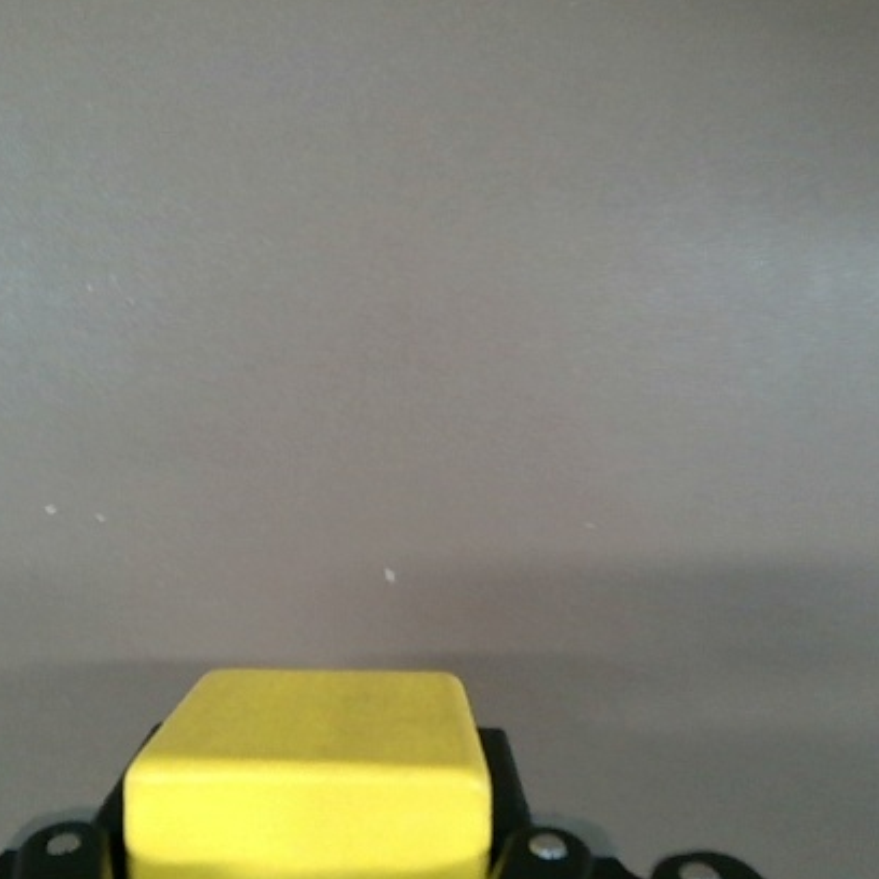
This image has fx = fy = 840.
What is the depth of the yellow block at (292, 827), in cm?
11.5
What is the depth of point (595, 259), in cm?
22.0
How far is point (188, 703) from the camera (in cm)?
13.7
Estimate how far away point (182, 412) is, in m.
0.218
